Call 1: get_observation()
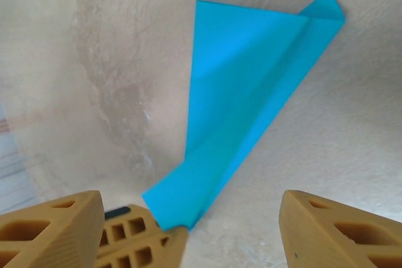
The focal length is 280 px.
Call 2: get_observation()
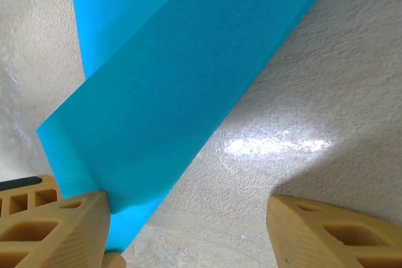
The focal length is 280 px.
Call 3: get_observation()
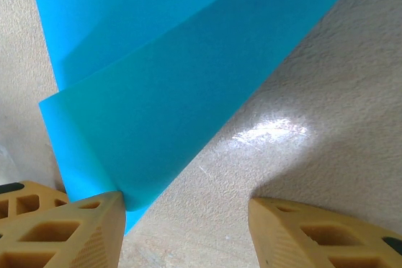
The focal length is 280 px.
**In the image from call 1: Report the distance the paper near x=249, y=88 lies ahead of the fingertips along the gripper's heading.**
2.7 inches along the approach axis.

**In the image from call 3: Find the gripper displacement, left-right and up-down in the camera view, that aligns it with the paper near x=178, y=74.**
0.1 inches to the left and 1.9 inches up should do it.

